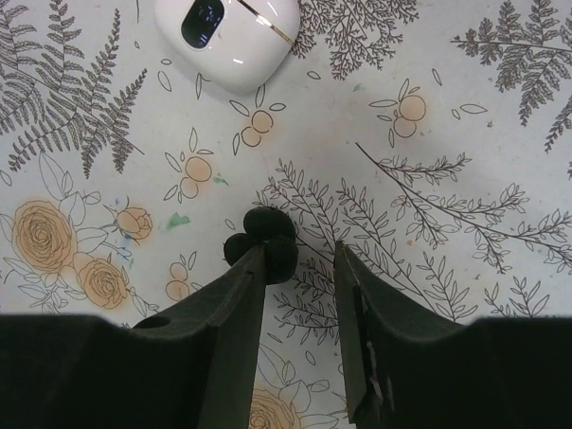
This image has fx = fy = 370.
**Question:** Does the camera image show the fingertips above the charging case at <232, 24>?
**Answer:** no

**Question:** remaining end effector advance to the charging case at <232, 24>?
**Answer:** 50 mm

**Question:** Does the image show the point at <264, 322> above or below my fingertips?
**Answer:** below

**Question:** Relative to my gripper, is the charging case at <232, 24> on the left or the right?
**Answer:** left

